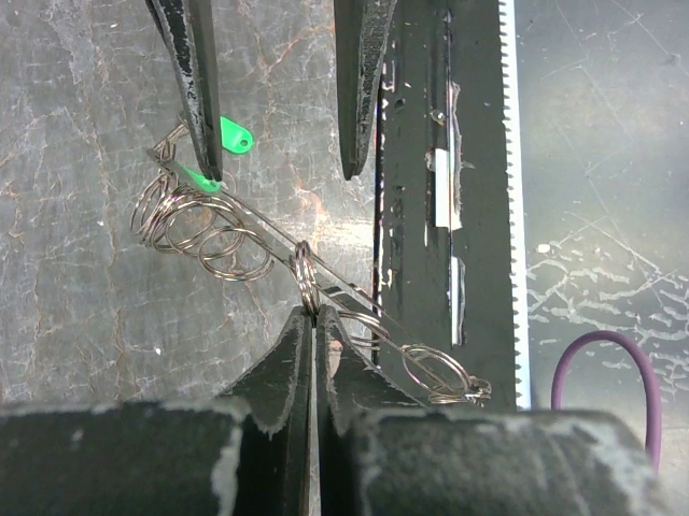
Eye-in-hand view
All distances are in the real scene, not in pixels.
Distance between the point at column 519, row 87 and the point at column 375, row 384 please
About 419 mm
Distance between the point at column 286, row 195 and the point at column 112, row 171 please
About 136 mm
Distance between the point at column 585, row 377 and the point at column 353, row 80 please
About 364 mm
How far off is the point at column 286, row 195 from whoever took this picture?
About 373 mm
